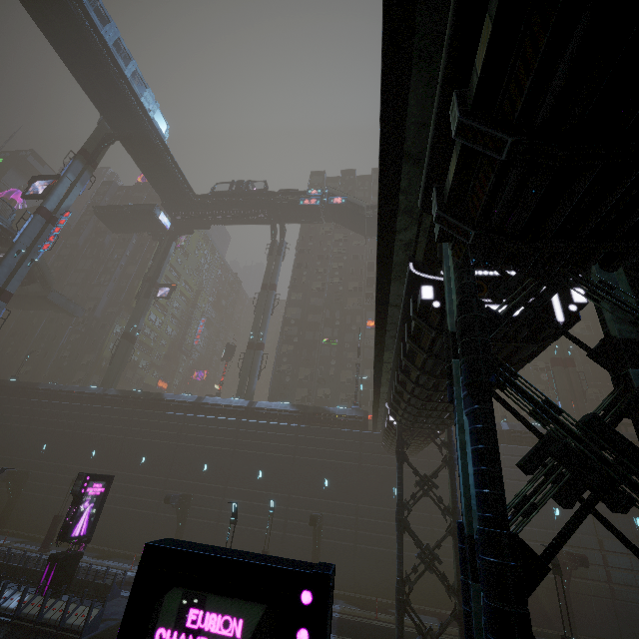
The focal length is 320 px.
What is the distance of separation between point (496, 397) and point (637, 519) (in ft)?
104

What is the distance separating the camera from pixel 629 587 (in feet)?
73.9

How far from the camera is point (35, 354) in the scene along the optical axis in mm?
51688

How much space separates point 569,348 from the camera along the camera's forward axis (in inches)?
1368

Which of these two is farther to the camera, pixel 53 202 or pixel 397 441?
pixel 53 202

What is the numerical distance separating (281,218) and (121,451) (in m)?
34.7

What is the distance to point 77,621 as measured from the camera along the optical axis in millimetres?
14258

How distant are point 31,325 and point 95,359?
1562 cm

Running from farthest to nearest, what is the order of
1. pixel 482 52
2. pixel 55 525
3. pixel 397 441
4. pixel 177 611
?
pixel 55 525 > pixel 397 441 > pixel 177 611 > pixel 482 52

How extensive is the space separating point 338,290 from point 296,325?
8747 mm

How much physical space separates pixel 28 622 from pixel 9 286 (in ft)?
87.6

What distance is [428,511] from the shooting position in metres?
26.4

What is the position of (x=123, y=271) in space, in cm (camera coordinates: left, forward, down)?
(3679, 5991, -908)

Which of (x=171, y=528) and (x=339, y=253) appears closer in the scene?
(x=171, y=528)

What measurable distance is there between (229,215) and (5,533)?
4179cm

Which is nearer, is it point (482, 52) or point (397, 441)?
point (482, 52)

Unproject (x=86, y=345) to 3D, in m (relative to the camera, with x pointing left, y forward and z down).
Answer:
(38.54, 52.81, 4.37)

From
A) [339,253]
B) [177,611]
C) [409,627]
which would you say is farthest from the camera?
[339,253]

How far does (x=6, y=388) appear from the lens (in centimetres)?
3812

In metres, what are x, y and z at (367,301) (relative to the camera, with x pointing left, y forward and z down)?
(-7.27, 47.97, -2.77)

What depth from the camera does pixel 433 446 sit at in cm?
2839

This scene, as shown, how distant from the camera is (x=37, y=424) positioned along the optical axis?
114ft

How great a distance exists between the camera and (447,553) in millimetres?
24734
